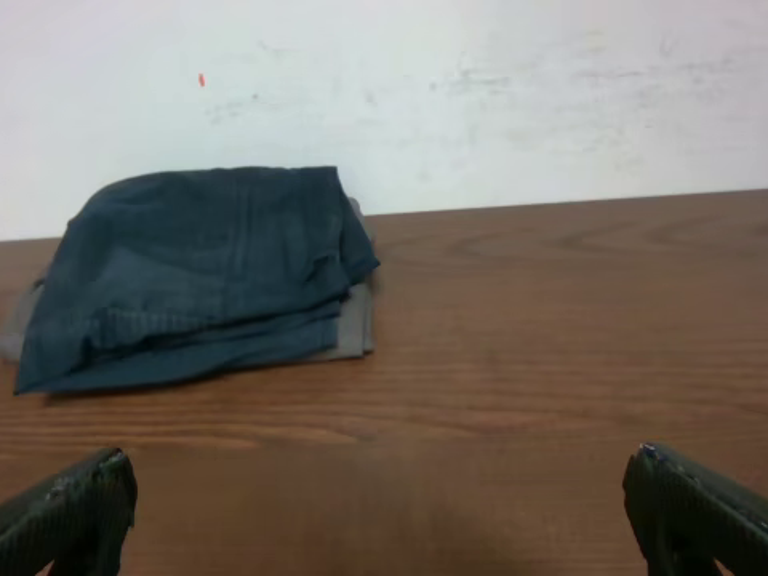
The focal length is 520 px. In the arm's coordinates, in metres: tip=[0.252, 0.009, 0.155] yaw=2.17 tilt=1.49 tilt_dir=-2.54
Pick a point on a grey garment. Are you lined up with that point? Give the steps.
Grey garment: at (354, 344)
Going straight down, the gripper lands: below the picture
Error right in the picture ≈ -0.027 m
Error up in the picture ≈ 0.245 m
Picture right, in the arm's axes = (cos(yaw), sin(yaw)) = (cos(2.17), sin(2.17)) = (-0.564, 0.826)
Picture up, in the arm's axes = (-sin(yaw), cos(yaw)) = (-0.826, -0.564)
Move = error right × picture right + error up × picture up = -0.027 × (-0.564, 0.826) + 0.245 × (-0.826, -0.564) = (-0.187, -0.160) m
Target = tip + move = (0.252, 0.009) + (-0.187, -0.160) = (0.065, -0.151) m
Distance to move = √((-0.187)² + (-0.160)²) = 0.246 m
Lined up (within 0.02 m)? 0.246 ≥ 0.02, so no
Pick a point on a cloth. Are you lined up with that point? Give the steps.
Cloth: at (212, 258)
Going straight down, the gripper lands: below the picture
Error right in the picture ≈ -0.147 m
Error up in the picture ≈ 0.318 m
Picture right, in the arm's axes = (cos(yaw), sin(yaw)) = (cos(2.17), sin(2.17)) = (-0.564, 0.826)
Picture up, in the arm's axes = (-sin(yaw), cos(yaw)) = (-0.826, -0.564)
Move = error right × picture right + error up × picture up = -0.147 × (-0.564, 0.826) + 0.318 × (-0.826, -0.564) = (-0.180, -0.301) m
Target = tip + move = (0.252, 0.009) + (-0.180, -0.301) = (0.072, -0.292) m
Distance to move = √((-0.180)² + (-0.301)²) = 0.351 m
Lined up (within 0.02 m)? 0.351 ≥ 0.02, so no
